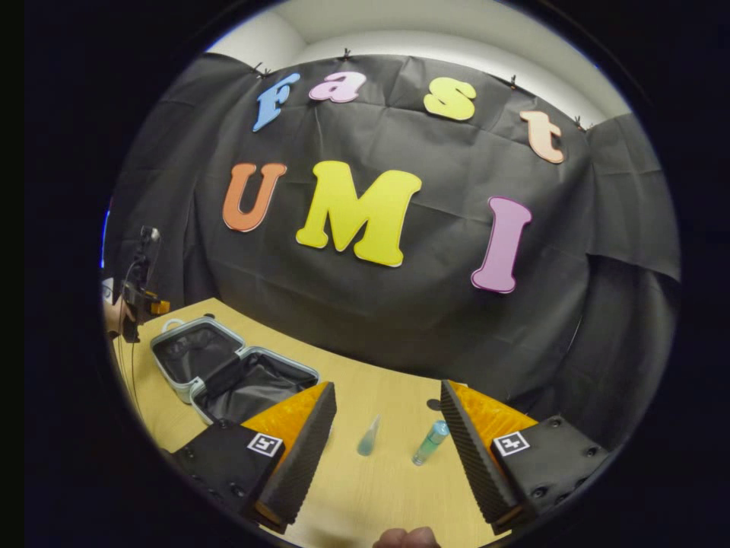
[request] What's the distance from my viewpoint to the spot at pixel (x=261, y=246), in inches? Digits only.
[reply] 33.7
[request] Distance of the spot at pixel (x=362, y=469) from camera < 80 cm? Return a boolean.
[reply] true
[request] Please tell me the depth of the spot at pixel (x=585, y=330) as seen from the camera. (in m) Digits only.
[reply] 0.605
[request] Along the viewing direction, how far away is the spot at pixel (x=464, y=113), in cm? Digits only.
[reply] 61.7
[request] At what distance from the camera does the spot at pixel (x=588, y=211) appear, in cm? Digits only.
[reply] 56.2
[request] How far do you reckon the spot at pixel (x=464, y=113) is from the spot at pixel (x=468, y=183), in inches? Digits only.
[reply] 11.9
